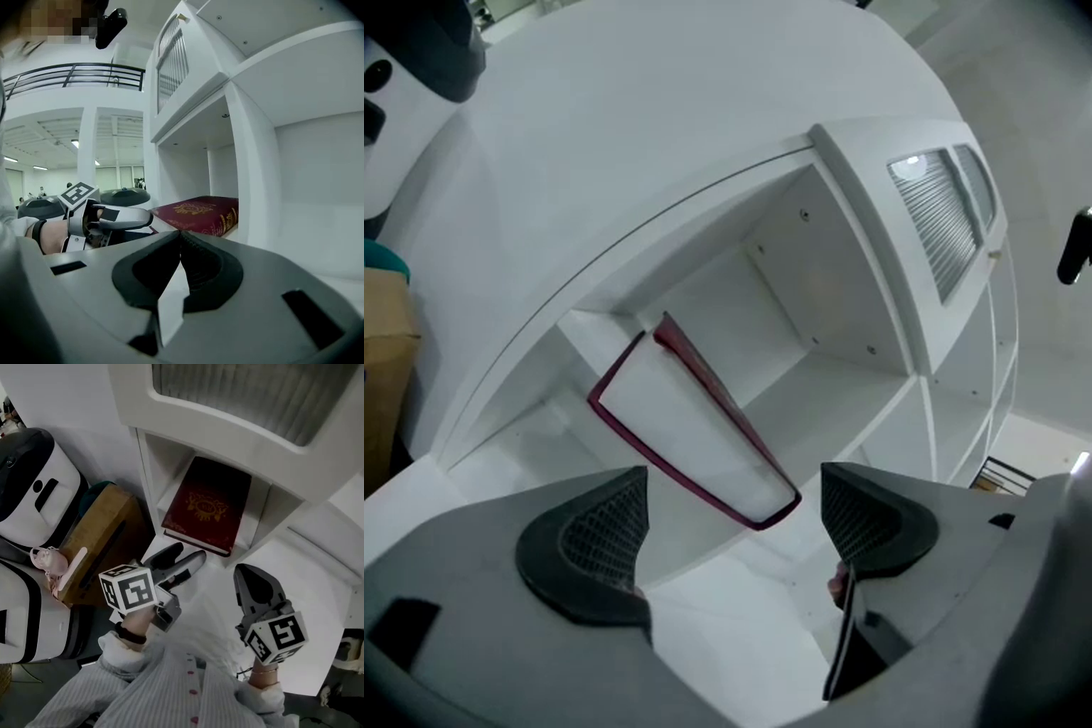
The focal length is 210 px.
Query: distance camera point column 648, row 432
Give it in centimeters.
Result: About 9.8 cm from the camera.
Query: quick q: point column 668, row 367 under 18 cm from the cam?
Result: Yes
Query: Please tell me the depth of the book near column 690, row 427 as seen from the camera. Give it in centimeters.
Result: Estimated at 10.3 cm.
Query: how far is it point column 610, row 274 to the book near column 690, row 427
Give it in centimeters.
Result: Roughly 11.1 cm in a straight line.
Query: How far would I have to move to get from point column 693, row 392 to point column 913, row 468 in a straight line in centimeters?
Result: Around 51.9 cm.
